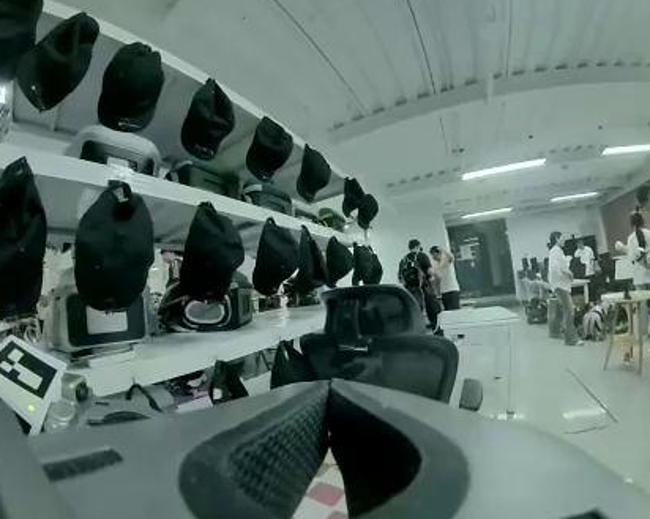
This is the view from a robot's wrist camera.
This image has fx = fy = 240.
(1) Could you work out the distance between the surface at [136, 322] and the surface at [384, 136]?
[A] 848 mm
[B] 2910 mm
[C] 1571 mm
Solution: [B] 2910 mm
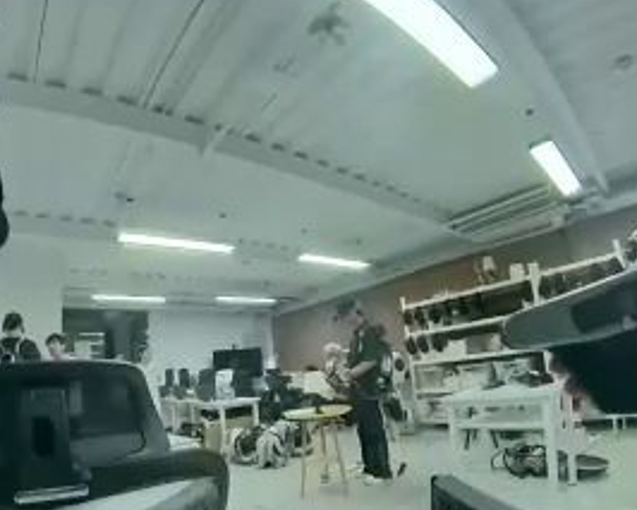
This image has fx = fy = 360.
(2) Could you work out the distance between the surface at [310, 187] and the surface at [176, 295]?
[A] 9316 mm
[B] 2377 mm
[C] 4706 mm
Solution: [B] 2377 mm
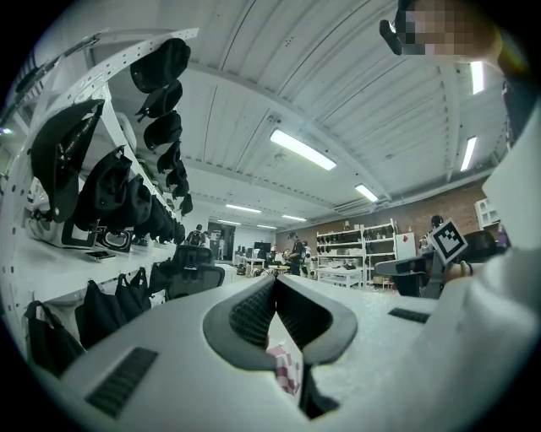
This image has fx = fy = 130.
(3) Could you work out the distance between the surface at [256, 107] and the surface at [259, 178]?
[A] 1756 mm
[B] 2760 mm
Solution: [A] 1756 mm
